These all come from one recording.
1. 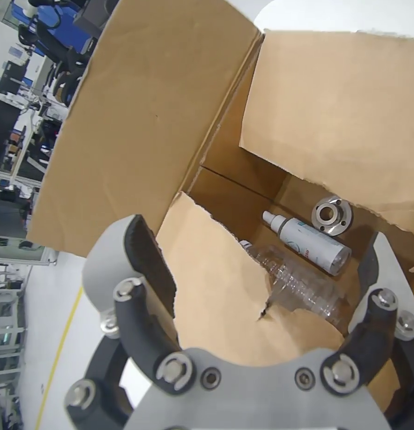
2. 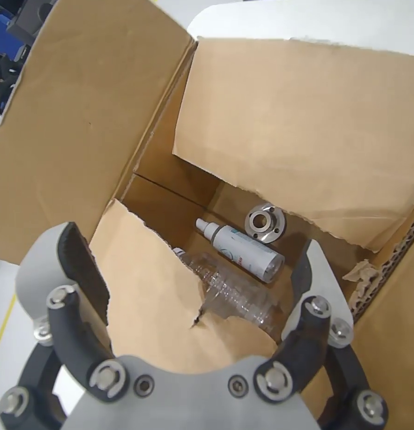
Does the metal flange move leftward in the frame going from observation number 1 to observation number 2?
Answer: yes
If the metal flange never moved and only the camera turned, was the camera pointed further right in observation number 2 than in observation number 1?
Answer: yes
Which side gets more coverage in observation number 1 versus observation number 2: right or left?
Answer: left
